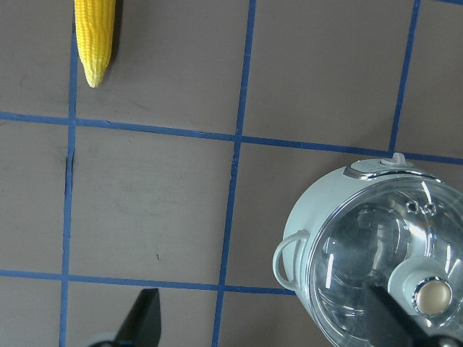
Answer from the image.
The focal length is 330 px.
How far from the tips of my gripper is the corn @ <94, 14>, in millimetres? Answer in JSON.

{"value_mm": 414}

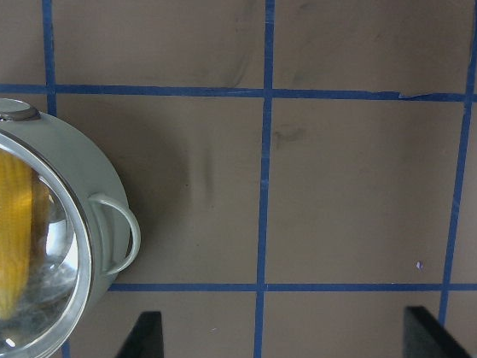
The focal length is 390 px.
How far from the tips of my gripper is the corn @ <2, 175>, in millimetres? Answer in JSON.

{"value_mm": 320}

